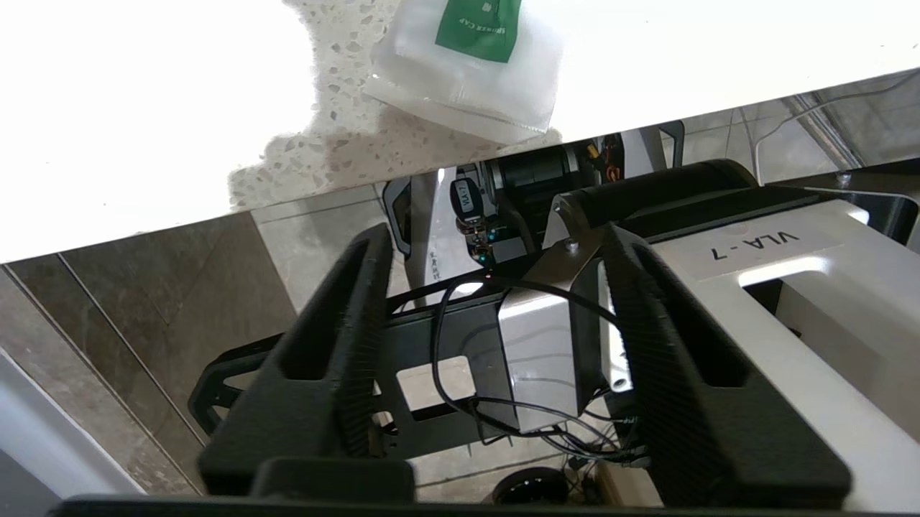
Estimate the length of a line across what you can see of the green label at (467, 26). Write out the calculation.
Physical size ≈ 2.6 cm
Edges: (439, 23), (517, 32)
Size in the image = √((517 − 439)² + (32 − 23)²) = 79 px
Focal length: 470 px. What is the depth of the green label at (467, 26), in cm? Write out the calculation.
Distance = focal length × physical size ÷ size in the image = 470 × 2.6 ÷ 79 = 15.5 cm
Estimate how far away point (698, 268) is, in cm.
31.6
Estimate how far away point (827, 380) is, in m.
0.227
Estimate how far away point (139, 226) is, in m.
0.189
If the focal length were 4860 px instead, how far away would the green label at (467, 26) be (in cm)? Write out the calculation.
Distance = focal length × physical size ÷ size in the image = 4860 × 2.6 ÷ 79 = 159.9 cm
